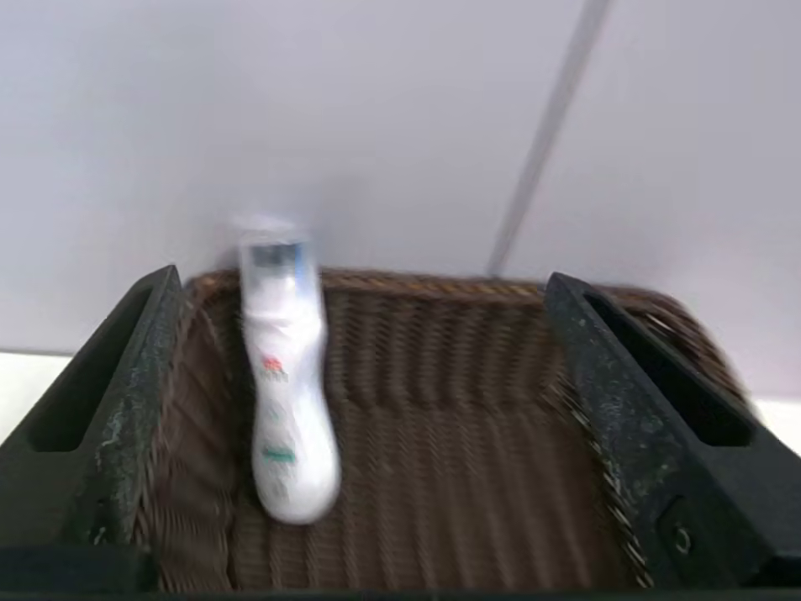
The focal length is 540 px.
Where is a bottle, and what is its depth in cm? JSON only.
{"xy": [286, 375], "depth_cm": 28.7}
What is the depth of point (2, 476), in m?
0.070
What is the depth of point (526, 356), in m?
0.355
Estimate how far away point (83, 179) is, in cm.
28.6
